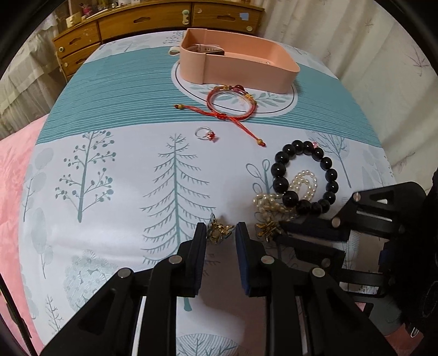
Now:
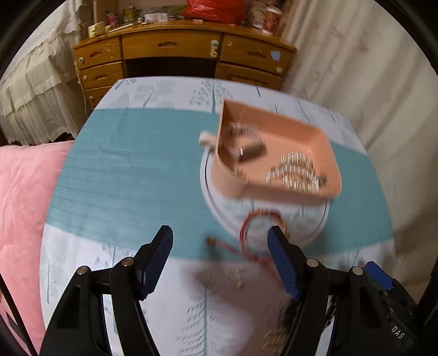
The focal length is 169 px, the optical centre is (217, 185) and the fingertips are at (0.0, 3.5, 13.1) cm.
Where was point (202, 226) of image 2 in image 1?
[172, 99]
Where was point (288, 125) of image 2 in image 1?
[248, 42]
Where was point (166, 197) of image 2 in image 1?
[141, 89]
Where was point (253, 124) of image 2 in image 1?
[216, 45]
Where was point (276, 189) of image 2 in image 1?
[233, 60]
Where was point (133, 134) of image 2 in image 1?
[116, 66]
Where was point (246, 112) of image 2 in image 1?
[208, 34]
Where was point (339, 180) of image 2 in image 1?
[297, 67]
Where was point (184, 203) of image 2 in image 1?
[157, 89]
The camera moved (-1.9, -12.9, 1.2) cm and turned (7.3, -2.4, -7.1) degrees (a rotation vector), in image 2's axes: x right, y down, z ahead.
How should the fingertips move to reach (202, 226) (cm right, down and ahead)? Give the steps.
In image 1: (172, 99)
Lens distortion: too large to triangulate
Depth by eye ≈ 18.1 cm
Right of the camera = (x - centre x) * depth / focal length = (202 - 217) * 18.1 / 169 = -1.6 cm
Down from the camera = (y - centre y) * depth / focal length = (226 - 185) * 18.1 / 169 = 4.4 cm
From the fingertips = (right, down, depth) - fingertips = (-1.6, 4.4, 18.1) - (0.0, 3.5, 13.1) = (-1.6, 0.9, 5.0) cm
Between the fingers? no
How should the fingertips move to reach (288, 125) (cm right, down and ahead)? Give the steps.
In image 1: (248, 42)
Lens distortion: too large to triangulate
Depth by eye ≈ 23.9 cm
Right of the camera ≈ 11.2 cm
Down from the camera ≈ -9.5 cm
From the fingertips = (right, down, depth) - fingertips = (11.2, -9.5, 23.9) - (0.0, 3.5, 13.1) = (11.2, -13.0, 10.8) cm
Between the fingers? no
